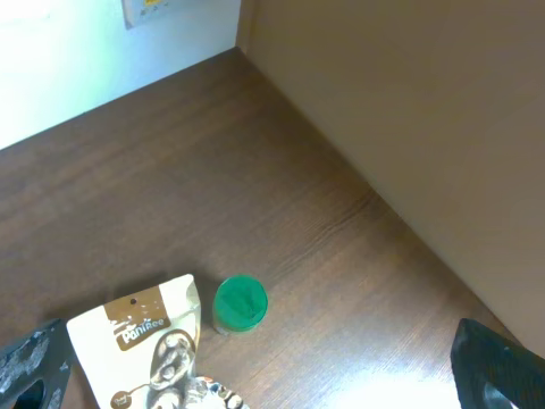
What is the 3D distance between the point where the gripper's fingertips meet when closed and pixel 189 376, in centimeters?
40.4

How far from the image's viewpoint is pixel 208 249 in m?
0.556

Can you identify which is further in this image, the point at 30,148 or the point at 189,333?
the point at 30,148

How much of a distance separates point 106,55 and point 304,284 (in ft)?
1.521

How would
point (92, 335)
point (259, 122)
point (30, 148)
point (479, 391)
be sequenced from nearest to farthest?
point (479, 391), point (92, 335), point (30, 148), point (259, 122)

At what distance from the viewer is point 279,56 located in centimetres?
68.6

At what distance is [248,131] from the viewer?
66.9 centimetres

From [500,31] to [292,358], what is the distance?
0.472m

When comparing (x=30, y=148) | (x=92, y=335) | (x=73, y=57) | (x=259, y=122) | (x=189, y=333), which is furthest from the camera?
(x=259, y=122)

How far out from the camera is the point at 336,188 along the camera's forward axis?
2.149 ft

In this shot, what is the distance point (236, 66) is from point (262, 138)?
17.6 cm

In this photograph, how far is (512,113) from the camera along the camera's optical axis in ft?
1.425

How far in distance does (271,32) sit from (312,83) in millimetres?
122

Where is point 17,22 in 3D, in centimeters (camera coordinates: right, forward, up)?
(-30.5, 42.9, 21.8)

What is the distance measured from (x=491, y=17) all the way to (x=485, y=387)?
0.445 metres

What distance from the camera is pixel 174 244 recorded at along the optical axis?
54.8 cm

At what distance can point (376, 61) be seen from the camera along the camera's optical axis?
1.763ft

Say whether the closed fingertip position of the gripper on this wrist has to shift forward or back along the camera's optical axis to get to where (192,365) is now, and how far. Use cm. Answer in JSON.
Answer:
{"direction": "forward", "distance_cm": 35.9}

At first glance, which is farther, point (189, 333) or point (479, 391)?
point (189, 333)

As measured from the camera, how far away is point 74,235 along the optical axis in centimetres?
52.2

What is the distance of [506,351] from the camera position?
0.076m

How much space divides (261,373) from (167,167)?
345mm

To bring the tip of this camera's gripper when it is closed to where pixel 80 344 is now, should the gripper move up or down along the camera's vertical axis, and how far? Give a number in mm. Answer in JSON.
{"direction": "down", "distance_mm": 129}

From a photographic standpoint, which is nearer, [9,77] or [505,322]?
[9,77]

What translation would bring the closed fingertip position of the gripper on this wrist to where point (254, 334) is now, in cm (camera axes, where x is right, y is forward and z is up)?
(-2.3, 42.1, -14.8)

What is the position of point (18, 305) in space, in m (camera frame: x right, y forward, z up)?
(-0.330, 0.468, -0.131)

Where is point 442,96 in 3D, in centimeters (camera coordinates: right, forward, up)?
(22.4, 48.9, 14.3)
